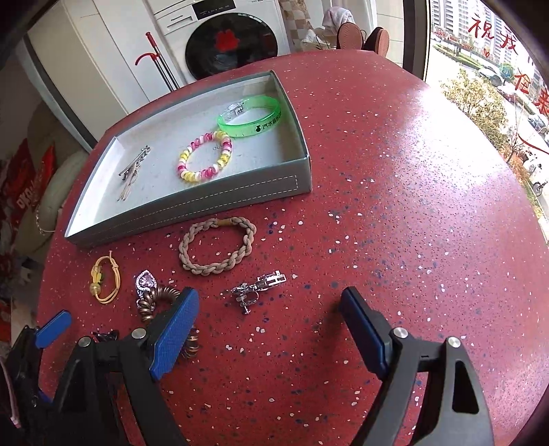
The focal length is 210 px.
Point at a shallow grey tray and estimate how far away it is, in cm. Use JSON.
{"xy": [159, 192], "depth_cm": 19.9}
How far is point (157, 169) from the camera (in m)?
0.220
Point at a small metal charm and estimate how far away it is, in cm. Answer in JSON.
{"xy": [273, 279], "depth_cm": 12.0}
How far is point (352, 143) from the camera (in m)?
0.178
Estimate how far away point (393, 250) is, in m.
0.125
